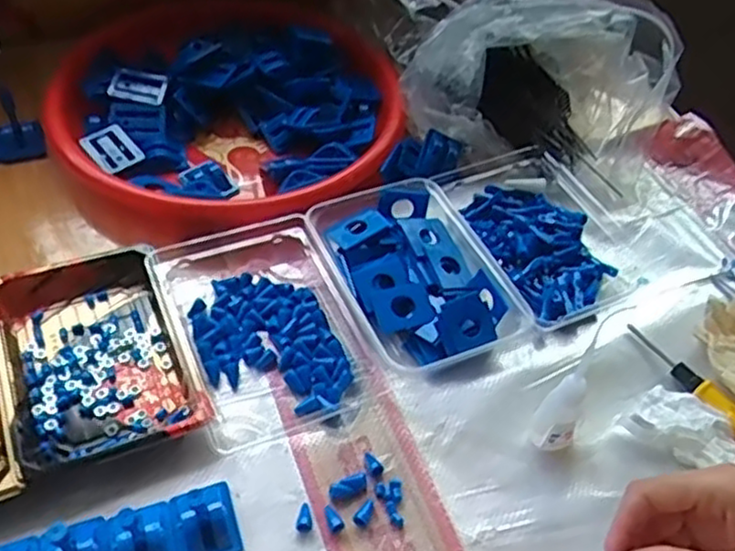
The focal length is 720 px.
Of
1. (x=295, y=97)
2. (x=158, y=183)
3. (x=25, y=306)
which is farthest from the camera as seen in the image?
(x=295, y=97)

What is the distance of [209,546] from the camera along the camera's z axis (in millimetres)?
411

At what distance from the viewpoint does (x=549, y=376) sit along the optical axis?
499 mm

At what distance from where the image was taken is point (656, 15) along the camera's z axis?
66.1 cm

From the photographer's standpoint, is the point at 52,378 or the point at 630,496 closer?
the point at 630,496

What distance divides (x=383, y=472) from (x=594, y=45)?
18.19 inches

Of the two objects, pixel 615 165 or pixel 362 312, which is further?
pixel 615 165

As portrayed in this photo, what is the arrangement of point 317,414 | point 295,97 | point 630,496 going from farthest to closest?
1. point 295,97
2. point 317,414
3. point 630,496

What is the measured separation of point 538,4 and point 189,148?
1.094 feet

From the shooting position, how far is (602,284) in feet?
1.863

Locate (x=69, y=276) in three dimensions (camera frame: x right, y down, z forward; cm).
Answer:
(-21.0, 0.1, 52.4)

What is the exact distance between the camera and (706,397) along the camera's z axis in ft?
1.613

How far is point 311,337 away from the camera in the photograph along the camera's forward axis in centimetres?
50.9

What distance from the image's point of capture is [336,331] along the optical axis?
1.692 feet

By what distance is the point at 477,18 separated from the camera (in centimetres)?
65.1

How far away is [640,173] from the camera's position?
66.7cm

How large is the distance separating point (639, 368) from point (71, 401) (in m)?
0.391

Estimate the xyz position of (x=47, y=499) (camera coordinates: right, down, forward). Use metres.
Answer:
(-0.181, 0.128, 0.421)

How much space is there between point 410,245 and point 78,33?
0.478 meters

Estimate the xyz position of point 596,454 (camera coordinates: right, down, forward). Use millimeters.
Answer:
(153, 120, 470)

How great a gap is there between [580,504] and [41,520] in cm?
31.7

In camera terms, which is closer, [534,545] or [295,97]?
[534,545]

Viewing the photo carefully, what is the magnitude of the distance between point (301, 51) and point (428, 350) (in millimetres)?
332
